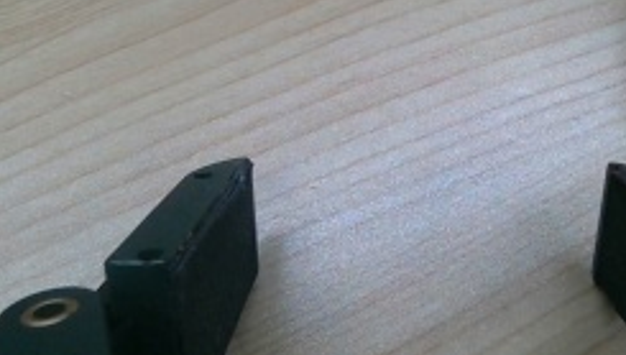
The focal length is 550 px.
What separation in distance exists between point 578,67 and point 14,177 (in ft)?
0.420

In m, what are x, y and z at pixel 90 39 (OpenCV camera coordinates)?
(-0.054, -0.034, 0.141)

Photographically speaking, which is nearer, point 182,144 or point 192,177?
point 192,177

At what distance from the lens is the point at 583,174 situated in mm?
111

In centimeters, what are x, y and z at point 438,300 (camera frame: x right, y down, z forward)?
(2.4, 2.3, 10.1)

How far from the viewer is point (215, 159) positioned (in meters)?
0.121

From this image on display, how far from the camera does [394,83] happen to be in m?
0.126

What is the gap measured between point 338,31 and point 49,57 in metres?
0.069

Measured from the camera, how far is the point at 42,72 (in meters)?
0.137

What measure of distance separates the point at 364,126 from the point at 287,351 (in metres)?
0.050

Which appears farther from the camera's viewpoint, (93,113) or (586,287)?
(93,113)

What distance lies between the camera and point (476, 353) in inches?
3.78

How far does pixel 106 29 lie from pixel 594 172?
0.120 m

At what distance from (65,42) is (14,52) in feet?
0.039

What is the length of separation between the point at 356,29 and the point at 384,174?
0.137 ft

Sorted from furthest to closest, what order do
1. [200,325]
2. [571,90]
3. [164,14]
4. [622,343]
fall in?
[164,14], [571,90], [622,343], [200,325]

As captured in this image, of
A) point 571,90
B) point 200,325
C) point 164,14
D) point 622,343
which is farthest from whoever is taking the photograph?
point 164,14

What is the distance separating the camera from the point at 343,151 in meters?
0.119

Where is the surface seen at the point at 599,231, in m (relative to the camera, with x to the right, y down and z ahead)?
(0.049, 0.009, 0.090)

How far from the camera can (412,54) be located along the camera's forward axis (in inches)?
5.11

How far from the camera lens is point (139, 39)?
0.139 metres

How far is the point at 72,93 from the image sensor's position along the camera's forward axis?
0.133 metres
